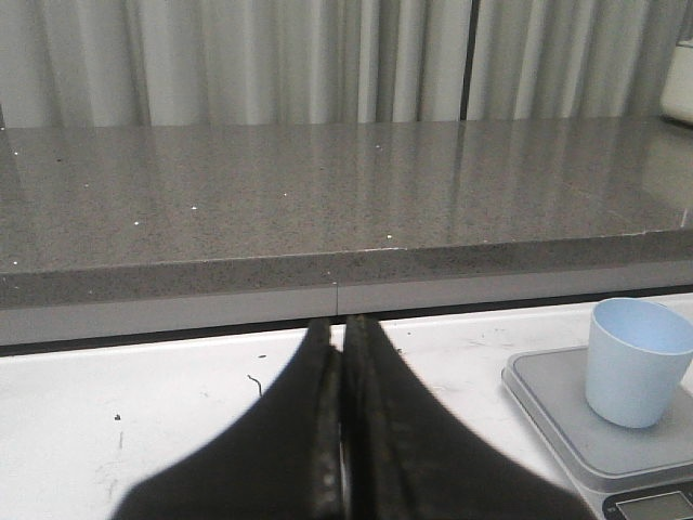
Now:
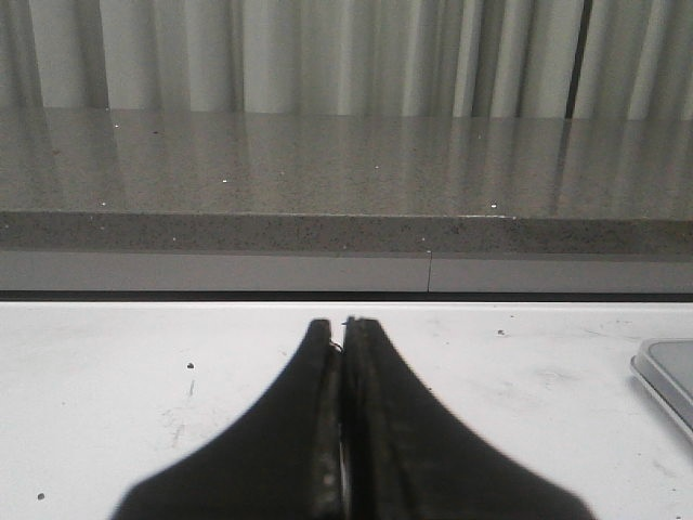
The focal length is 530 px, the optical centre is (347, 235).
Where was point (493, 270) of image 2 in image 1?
[391, 292]
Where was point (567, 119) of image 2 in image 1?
[462, 122]
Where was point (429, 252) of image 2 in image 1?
[334, 283]
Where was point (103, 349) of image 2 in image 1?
[30, 409]
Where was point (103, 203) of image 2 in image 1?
[14, 261]
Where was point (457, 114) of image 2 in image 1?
[362, 119]
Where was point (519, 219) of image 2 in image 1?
[410, 249]
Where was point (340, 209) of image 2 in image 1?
[251, 250]
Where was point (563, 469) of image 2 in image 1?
hidden
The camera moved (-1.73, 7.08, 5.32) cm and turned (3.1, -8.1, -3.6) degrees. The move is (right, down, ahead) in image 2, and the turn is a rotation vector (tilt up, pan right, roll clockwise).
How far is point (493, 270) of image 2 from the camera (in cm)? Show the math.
Same point in image 1: (391, 292)
Lens distortion: small
Without the rotation = (391, 292) rotated by (-3.1, 8.1, 3.6) degrees = (464, 328)
Disparity in y = 328 - 270 = 58 px
Pixels from centre = 328 - 235 = 93 px
Depth = (focal length · move down - pixels from centre · move ahead) / disparity = (530 · 7.08 - 93 · 5.32) / 58 = (3752.4 - 494.76) / 58 = 3257.64 / 58 = 56.2 cm
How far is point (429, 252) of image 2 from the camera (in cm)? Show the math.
Same point in image 1: (334, 283)
Lens distortion: small
Without the rotation = (334, 283) rotated by (-3.1, 8.1, 3.6) degrees = (405, 314)
Disparity in y = 314 - 252 = 62 px
Pixels from centre = 314 - 235 = 79 px
Depth = (focal length · move down - pixels from centre · move ahead) / disparity = (530 · 7.08 - 79 · 5.32) / 62 = (3752.4 - 420.28) / 62 = 3332.12 / 62 = 53.7 cm
